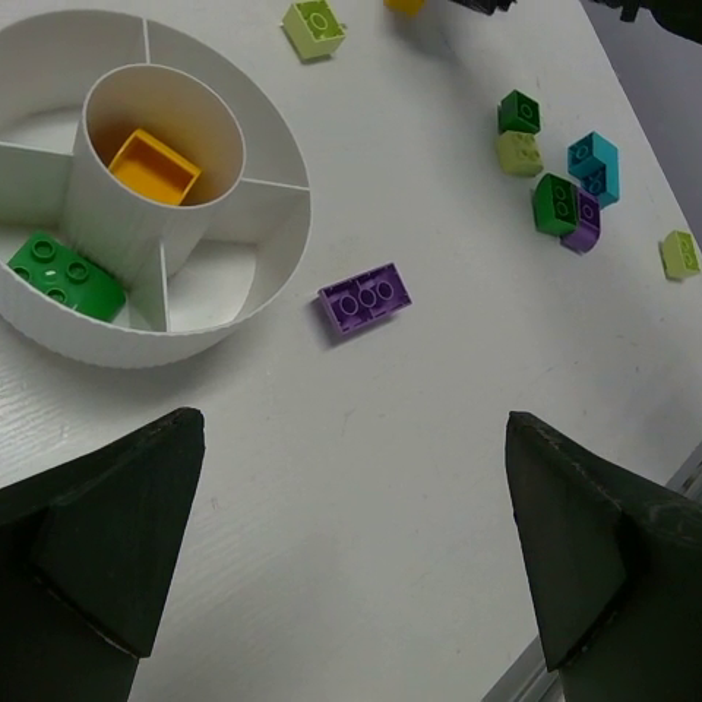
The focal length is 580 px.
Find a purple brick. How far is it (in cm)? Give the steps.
Location: (366, 302)
Edge pixels: (352, 276), (375, 322)
Apparent size = √((375 − 352)² + (322 − 276)²) = 51 px
Real size ≈ 3.4 cm
Depth = focal length × real size / apparent size = 580 × 3.4 / 51 = 38.7 cm
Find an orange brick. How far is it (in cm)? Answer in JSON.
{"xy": [155, 164], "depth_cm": 25.8}
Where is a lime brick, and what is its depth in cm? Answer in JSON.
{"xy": [313, 25], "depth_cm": 40.7}
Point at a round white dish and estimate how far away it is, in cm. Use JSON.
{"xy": [136, 345], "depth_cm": 23.7}
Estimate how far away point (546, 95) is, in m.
0.589
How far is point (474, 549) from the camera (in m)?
0.402
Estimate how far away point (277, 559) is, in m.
0.326
